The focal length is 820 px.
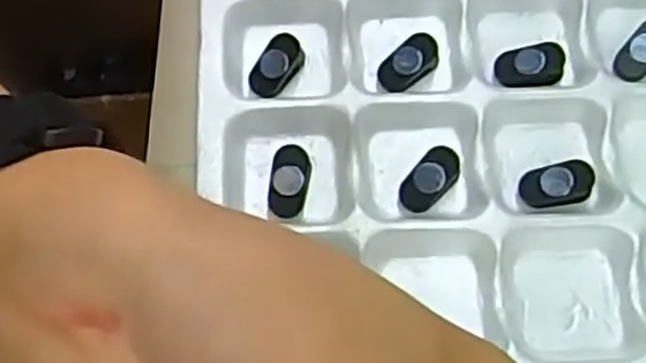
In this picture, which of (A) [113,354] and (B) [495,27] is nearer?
(A) [113,354]

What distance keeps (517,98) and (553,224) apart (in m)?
0.04

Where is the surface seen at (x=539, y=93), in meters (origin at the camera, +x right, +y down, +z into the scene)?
(0.072, -0.029, 0.275)

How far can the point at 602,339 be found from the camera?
0.26 metres

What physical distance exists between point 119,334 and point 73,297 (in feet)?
0.04

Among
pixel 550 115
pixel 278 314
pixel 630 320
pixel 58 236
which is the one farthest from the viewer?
pixel 550 115

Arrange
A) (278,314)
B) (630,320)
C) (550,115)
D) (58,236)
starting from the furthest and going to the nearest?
(550,115) → (630,320) → (58,236) → (278,314)

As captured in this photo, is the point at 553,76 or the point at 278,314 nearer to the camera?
the point at 278,314

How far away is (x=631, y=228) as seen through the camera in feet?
0.84

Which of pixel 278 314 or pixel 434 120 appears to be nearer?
pixel 278 314

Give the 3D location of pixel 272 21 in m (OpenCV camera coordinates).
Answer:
(-0.018, -0.057, 0.292)

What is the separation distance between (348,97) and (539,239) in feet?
0.25

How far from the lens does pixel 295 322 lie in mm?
127

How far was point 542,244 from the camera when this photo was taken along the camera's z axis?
0.26 metres

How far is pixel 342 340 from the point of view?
126mm

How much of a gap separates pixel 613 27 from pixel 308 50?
111mm

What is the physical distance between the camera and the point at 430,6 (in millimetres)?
292

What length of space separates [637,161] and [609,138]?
13 mm

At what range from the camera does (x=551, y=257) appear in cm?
26.3

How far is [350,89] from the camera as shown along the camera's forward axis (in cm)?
27.3

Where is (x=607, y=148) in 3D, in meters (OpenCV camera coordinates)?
(0.093, -0.011, 0.272)

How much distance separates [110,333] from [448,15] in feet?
0.63

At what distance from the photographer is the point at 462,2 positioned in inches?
11.37
